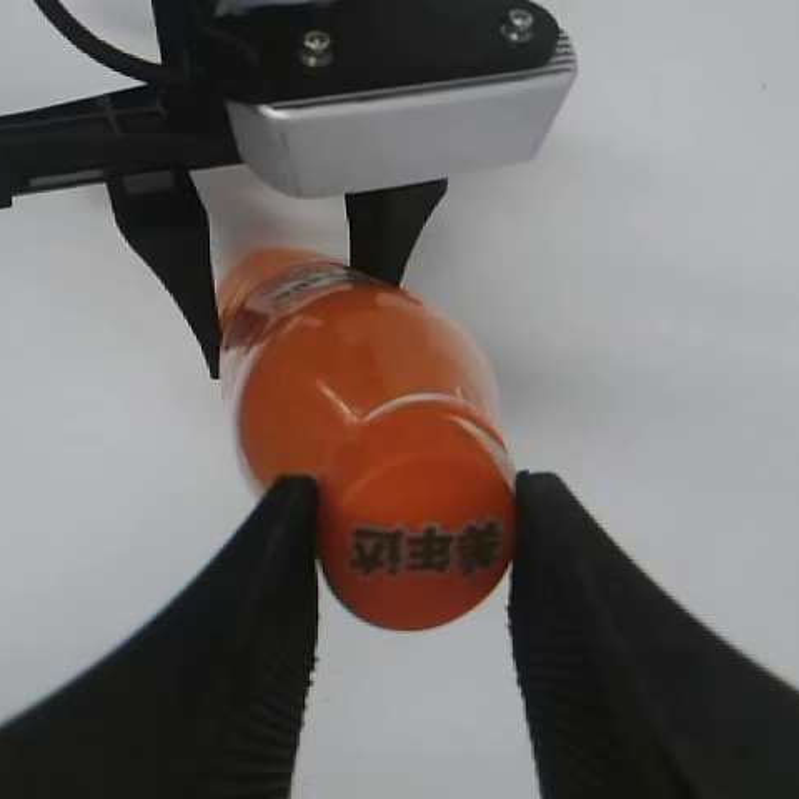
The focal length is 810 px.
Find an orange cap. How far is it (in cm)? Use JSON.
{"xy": [416, 511], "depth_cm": 11.1}
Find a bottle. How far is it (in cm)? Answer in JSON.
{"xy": [358, 392], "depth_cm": 14.4}
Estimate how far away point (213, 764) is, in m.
0.062
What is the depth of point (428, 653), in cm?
39.4
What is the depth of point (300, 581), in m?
0.101
